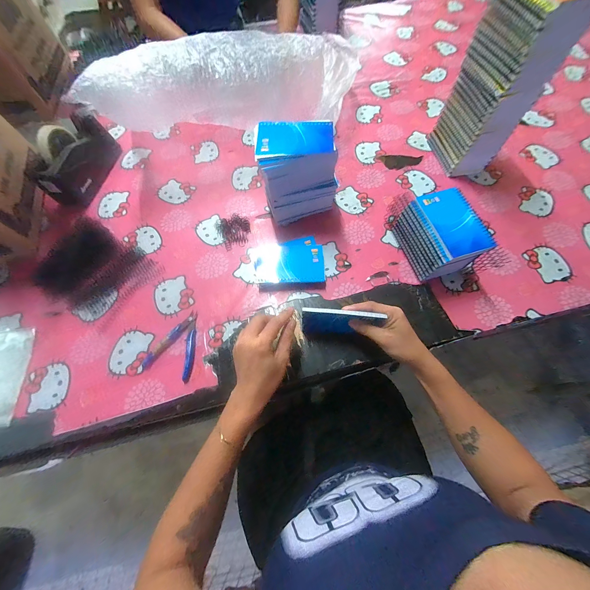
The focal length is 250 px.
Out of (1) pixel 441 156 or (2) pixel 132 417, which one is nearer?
(2) pixel 132 417

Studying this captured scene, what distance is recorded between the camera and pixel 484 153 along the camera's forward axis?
57.6 cm

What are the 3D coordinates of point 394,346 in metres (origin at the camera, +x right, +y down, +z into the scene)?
(0.152, 0.078, 0.388)

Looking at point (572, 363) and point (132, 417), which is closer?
point (132, 417)

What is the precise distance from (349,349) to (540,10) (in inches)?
22.56

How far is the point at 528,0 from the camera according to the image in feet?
1.229

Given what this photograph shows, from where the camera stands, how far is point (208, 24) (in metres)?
0.890

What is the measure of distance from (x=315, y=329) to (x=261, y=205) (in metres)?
0.324

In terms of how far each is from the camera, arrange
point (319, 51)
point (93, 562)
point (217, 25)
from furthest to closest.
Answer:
point (93, 562) > point (217, 25) > point (319, 51)

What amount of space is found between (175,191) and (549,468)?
1863 mm

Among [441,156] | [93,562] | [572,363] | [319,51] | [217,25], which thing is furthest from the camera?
[572,363]

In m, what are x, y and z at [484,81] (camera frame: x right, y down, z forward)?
(0.355, -0.399, 0.473)

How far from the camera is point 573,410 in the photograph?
125.8 centimetres

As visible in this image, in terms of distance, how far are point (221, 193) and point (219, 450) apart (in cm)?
53.9

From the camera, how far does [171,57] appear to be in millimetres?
460

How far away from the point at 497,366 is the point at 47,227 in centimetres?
182.3

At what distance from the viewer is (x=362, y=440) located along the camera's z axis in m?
0.529

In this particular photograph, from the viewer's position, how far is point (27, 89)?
705mm

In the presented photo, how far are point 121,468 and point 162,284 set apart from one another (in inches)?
43.62

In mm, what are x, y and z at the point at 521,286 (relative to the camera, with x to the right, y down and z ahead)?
(444, -17, 497)

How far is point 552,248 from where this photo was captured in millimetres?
533

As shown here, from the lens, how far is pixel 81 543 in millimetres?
1078
